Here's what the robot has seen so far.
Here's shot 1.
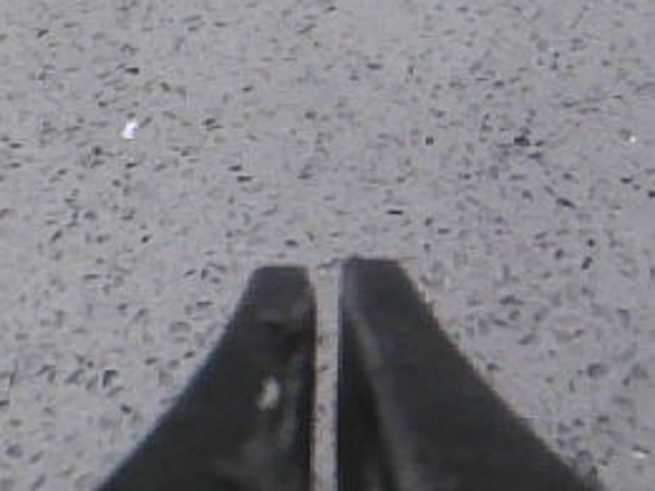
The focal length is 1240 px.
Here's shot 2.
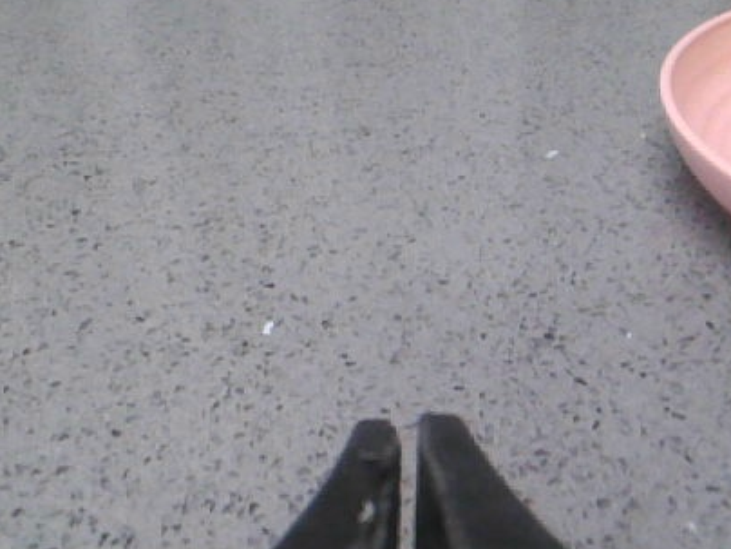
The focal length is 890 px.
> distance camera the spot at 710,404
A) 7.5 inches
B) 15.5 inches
A) 7.5 inches
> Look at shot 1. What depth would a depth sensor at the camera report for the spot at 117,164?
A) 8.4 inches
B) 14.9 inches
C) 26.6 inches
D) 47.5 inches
A) 8.4 inches
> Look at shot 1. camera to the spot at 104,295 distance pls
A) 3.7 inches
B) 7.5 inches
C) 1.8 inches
B) 7.5 inches
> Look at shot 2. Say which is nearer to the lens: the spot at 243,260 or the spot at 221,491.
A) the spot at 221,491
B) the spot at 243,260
A) the spot at 221,491
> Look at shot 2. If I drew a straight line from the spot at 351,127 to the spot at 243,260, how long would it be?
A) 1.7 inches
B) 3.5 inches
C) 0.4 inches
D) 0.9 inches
B) 3.5 inches
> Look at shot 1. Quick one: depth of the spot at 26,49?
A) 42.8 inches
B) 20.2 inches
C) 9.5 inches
C) 9.5 inches
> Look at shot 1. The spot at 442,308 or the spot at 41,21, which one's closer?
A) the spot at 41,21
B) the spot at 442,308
B) the spot at 442,308
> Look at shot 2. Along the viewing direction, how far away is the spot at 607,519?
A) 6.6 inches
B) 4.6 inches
A) 6.6 inches
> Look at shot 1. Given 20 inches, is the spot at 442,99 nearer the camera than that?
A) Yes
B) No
A) Yes
